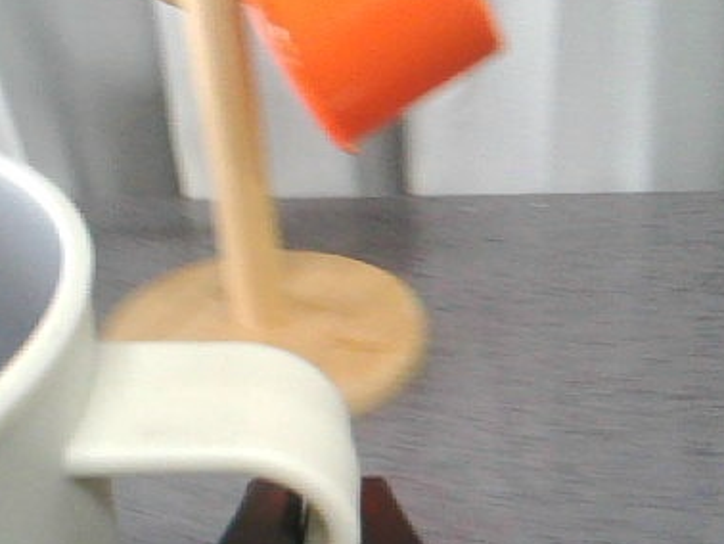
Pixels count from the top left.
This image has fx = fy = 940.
(1) How far is pixel <96, 62> located from pixel <171, 393>, in inches? Reply in plain English.
Solution: It comes to 19.4 in.
(2) Is pixel <657, 135> nearer to the camera than pixel <334, 315>, or the other way round? Reply in plain English.
Solution: Pixel <334, 315> is closest.
(3) Out of pixel <171, 393> and pixel <688, 249>, which is closer in? Reply in plain English.
Solution: I'd say pixel <171, 393>.
(4) Tell me the distance from the camera to pixel <136, 240>. Measure in inches. Reply in plain English.
Solution: About 19.5 in from the camera.
(5) If I'm looking through this camera, how far away is pixel <96, 62>, in inches? Reply in plain English.
Solution: It's about 21.6 in away.
(6) How much distance separates the camera from pixel <125, 382>, in inches? Reply in plain English.
Solution: It's 3.7 in away.
(7) distance pixel <688, 249> and pixel <657, 135>
Measure in inches. Reply in plain English.
Solution: That's roughly 3.4 in.
